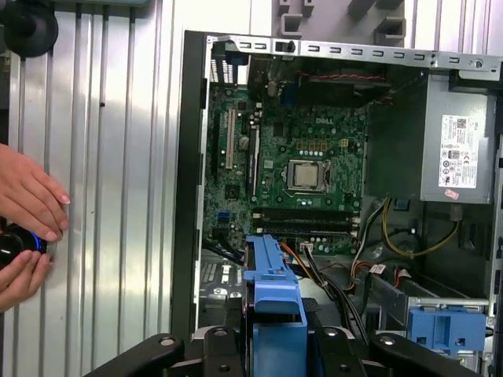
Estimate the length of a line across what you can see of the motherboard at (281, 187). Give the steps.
True size ~ 19.9 cm
Endpoints: (278, 237), (288, 105)
Size in the image = sqrt((288 - 278)**2 + (237 - 105)**2) = 132 px
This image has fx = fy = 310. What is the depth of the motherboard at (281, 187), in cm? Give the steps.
Distance from the camera = focal length * true size / size in the image = 310 * 19.9 / 132 = 46.7 cm
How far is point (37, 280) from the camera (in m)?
0.443
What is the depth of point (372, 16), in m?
0.480
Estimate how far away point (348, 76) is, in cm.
32.3
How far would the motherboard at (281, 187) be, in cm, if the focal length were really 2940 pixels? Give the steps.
Distance from the camera = focal length * true size / size in the image = 2940 * 19.9 / 132 = 443.2 cm
